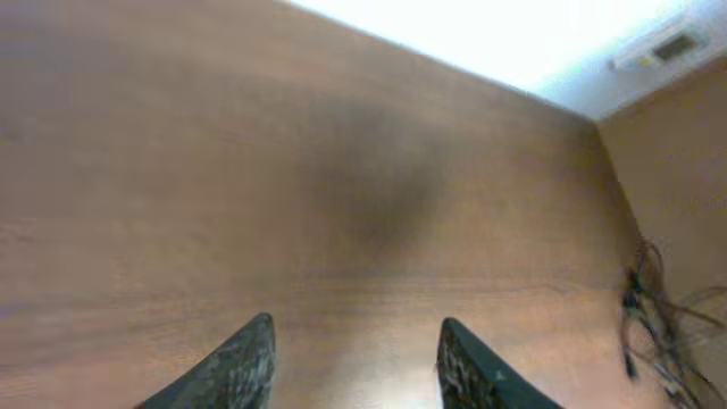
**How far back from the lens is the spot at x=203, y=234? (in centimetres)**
32.1 cm

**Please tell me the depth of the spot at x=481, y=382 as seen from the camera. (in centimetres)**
6.6 cm

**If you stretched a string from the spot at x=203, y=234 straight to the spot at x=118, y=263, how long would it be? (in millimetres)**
66 mm

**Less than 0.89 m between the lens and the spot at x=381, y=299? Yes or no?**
Yes

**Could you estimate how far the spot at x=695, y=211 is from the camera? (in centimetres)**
78.7 cm

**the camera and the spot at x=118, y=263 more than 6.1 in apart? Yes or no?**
Yes

